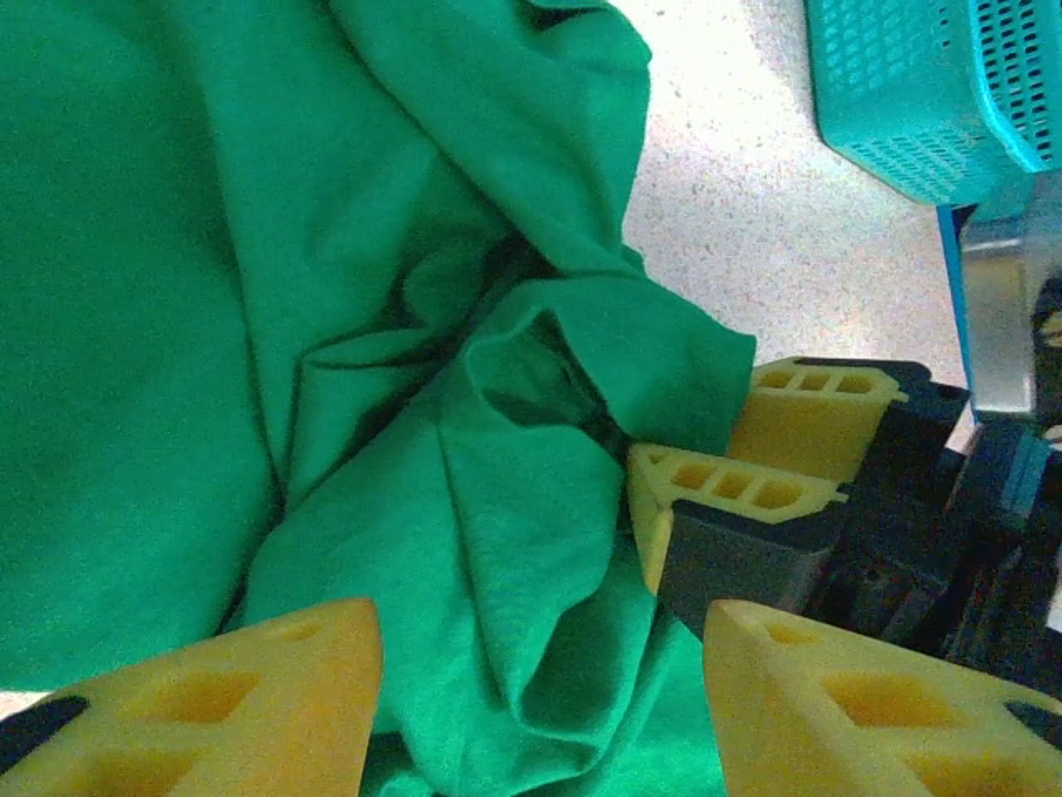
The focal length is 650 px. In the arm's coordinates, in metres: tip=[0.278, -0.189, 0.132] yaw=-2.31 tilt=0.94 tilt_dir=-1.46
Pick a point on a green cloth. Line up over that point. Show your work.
Green cloth: at (341, 341)
Spot straight below the gripper: (323, 587)
Gap right in the image ≈ 0.006 m
Gap up in the image ≈ 0.062 m
Image right, in the arm's axes = (cos(yaw), sin(yaw)) = (cos(-2.31), sin(-2.31)) = (-0.674, -0.739)
Image up, in the arm's axes = (-sin(yaw), cos(yaw)) = (0.739, -0.674)
Move = gap right * image right + gap up * image up = 0.006 * (-0.674, -0.739) + 0.062 * (0.739, -0.674) = (0.042, -0.046) m
New position = tip + move = (0.278, -0.189) + (0.042, -0.046) = (0.320, -0.235) m
Distance to move = sqrt(0.042^2 + (-0.046)^2) = 0.062 m
Lined up before the move (within 0.02 m)? 0.062 >= 0.02, so no
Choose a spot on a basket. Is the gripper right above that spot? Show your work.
Basket: at (938, 92)
Spot straight below the gripper: (323, 587)
Gap right in the image ≈ 0.333 m
Gap up in the image ≈ 0.259 m
Image right, in the arm's axes = (cos(yaw), sin(yaw)) = (cos(-2.31), sin(-2.31)) = (-0.674, -0.739)
Image up, in the arm's axes = (-sin(yaw), cos(yaw)) = (0.739, -0.674)
Move = gap right * image right + gap up * image up = 0.333 * (-0.674, -0.739) + 0.259 * (0.739, -0.674) = (-0.033, -0.421) m
New position = tip + move = (0.278, -0.189) + (-0.033, -0.421) = (0.245, -0.610) m
Distance to move = sqrt((-0.033)^2 + (-0.421)^2) = 0.422 m
Lined up (within 0.02 m)? 0.422 >= 0.02, so no
